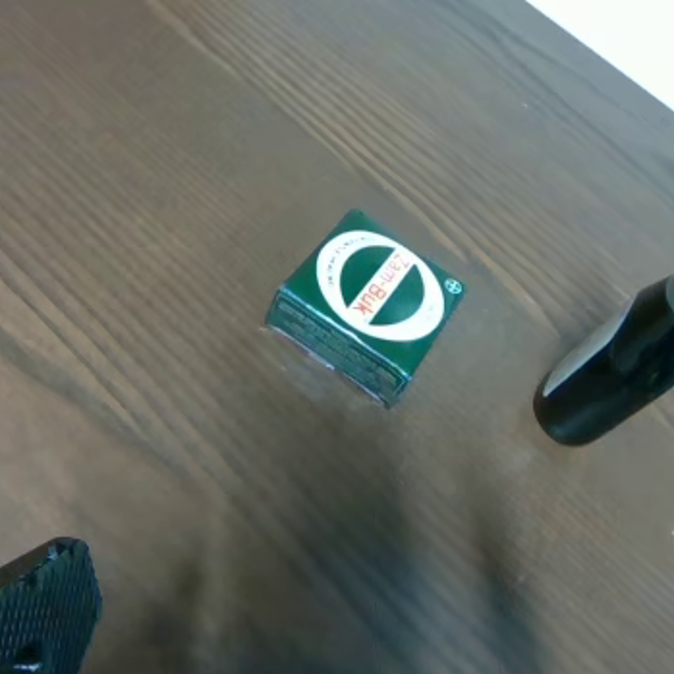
<question>To slide the dark bottle at 649,346 away from the centre of the photo, which side of it should I push, right or left?</question>
<answer>left</answer>
<question>If the gripper's shell got scuffed by the dark bottle at 649,346, which side, right or left in the camera's view, would the scuff least likely be on?</question>
<answer>left</answer>
